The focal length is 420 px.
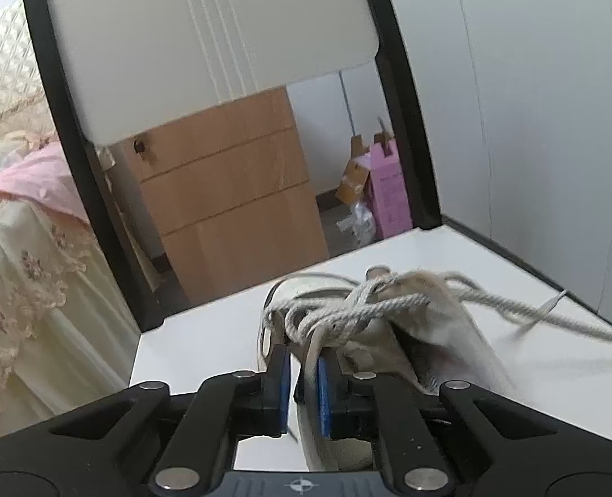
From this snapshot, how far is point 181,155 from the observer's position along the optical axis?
3.049ft

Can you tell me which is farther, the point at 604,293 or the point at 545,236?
the point at 545,236

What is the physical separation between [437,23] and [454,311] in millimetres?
870

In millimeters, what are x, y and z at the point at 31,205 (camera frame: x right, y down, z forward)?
(-445, -72, 578)

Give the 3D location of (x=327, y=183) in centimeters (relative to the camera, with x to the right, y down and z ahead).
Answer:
(7.9, -23.9, 154.5)

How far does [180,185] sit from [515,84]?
0.76 metres

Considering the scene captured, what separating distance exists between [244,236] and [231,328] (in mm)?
692

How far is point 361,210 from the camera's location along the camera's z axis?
3.822 ft

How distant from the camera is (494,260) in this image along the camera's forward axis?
355 millimetres

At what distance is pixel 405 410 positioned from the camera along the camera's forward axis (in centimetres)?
8.2

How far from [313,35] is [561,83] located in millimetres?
473

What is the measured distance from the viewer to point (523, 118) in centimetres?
69.6

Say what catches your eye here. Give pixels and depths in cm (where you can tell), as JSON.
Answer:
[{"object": "white bench", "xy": [589, 386], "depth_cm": 20.5}, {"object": "shoe", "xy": [386, 330]}]

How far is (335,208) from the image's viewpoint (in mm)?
1460

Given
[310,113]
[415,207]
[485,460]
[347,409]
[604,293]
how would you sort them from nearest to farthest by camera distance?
[485,460] < [347,409] < [415,207] < [604,293] < [310,113]

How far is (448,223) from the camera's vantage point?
1.14 meters

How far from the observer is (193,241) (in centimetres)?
101.4

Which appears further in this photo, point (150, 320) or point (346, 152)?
point (346, 152)
